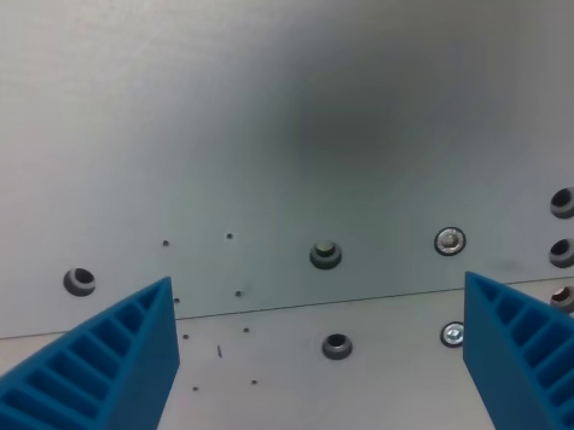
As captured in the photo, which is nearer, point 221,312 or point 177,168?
point 177,168

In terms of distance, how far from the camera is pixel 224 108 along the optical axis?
1.264 ft

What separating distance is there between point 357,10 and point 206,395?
0.241 metres

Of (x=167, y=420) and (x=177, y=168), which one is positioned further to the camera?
(x=167, y=420)

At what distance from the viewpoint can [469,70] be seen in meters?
0.378

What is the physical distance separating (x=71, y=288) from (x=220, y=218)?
96 millimetres

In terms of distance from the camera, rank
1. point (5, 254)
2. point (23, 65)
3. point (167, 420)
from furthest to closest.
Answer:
1. point (167, 420)
2. point (5, 254)
3. point (23, 65)

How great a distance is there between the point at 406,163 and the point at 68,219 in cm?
18.7

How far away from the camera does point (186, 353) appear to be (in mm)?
437

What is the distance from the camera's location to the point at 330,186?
0.400 meters

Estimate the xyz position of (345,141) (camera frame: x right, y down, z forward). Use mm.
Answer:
(31, -39, 391)

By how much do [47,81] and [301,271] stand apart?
16.7 centimetres

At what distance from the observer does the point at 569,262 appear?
1.366 ft

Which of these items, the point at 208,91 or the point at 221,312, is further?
the point at 221,312

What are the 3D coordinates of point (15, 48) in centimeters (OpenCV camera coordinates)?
(-13.5, -8.2, 37.6)

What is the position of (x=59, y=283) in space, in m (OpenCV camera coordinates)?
(-0.129, 0.039, 0.422)

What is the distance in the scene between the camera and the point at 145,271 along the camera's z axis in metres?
0.418

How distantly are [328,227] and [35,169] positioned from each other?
0.160m

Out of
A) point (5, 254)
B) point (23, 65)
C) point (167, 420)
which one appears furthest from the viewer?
point (167, 420)

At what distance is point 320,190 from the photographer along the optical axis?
401mm

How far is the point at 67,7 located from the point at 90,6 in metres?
0.011

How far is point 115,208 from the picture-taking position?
1.329ft

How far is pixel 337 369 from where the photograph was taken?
17.34 inches
